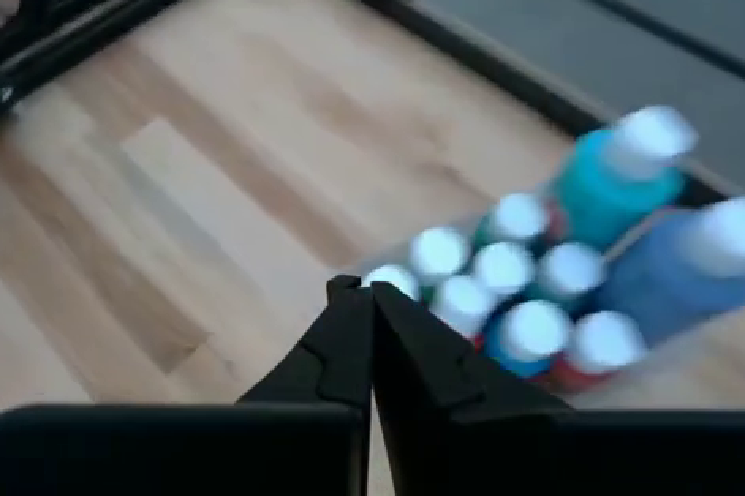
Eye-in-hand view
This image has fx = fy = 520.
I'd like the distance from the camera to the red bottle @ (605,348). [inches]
9.6 in
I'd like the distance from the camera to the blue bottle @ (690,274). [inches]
8.5 in
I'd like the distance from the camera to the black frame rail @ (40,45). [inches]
18.5 in
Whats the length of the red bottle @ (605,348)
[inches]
1.9 in
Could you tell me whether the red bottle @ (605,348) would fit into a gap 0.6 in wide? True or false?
false
